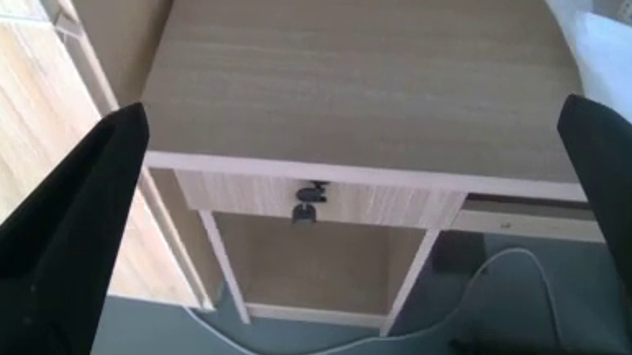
Depth of the drawer lock @ (305, 200) from the viewer? Measure in cm. Return JSON. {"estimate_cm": 51.6}
Depth of the spot at pixel (395, 190) from the viewer? Measure in cm. Return JSON. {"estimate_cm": 53.2}
Depth of the spot at pixel (192, 332) from the viewer? Measure in cm. Return JSON. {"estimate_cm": 109.0}
Depth of the spot at pixel (108, 17) from the viewer? Measure in cm. Return JSON. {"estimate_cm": 46.9}
Depth of the spot at pixel (131, 341) from the viewer? Measure in cm. Return JSON. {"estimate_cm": 108.2}
Depth of the spot at pixel (156, 40) from the viewer? Measure in cm. Return JSON. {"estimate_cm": 57.2}
Depth to the spot at pixel (149, 251), please. Measure in cm. Return JSON. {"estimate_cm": 81.4}
distance camera the spot at pixel (270, 350)
Measure in cm. Return JSON. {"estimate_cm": 107.8}
